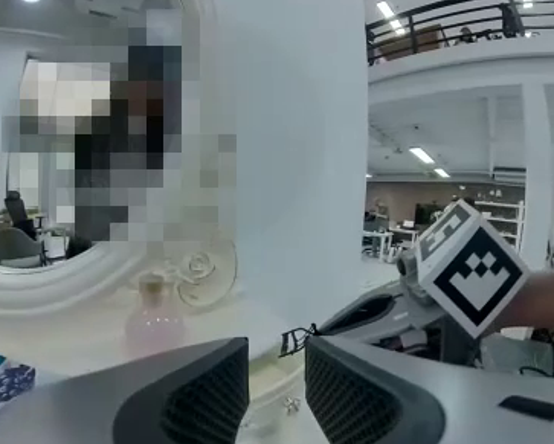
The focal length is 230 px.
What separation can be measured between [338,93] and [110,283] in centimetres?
72.9

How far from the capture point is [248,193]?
43.1 centimetres

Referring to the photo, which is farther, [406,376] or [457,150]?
[457,150]

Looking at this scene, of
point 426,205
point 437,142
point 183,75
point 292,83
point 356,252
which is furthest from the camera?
point 426,205

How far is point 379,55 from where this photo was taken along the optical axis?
8.824ft

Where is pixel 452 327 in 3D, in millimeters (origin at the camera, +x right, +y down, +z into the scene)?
(124, 75, 131)

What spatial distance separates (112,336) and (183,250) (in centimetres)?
16.5

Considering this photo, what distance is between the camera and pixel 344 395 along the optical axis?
7.8 cm

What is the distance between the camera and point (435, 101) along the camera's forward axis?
2247 mm

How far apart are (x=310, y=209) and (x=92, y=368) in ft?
1.728

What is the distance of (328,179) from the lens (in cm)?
63.4

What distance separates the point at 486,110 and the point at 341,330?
368.4 cm

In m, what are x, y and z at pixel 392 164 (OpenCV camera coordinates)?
(2.458, -1.240, 4.500)

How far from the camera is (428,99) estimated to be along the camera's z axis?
7.366 ft

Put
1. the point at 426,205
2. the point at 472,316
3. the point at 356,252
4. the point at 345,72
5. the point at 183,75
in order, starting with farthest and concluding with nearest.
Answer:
the point at 426,205 → the point at 356,252 → the point at 345,72 → the point at 183,75 → the point at 472,316

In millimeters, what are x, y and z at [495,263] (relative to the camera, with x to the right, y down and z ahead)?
(143, 27, 116)

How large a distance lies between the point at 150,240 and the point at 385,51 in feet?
12.370

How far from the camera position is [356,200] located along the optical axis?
0.774 meters

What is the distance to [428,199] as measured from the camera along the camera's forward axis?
15.194ft

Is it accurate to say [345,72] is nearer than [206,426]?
No

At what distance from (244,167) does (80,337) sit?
0.379m

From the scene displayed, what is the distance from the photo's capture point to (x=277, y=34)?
1.428ft

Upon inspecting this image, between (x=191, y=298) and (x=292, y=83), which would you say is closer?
(x=191, y=298)
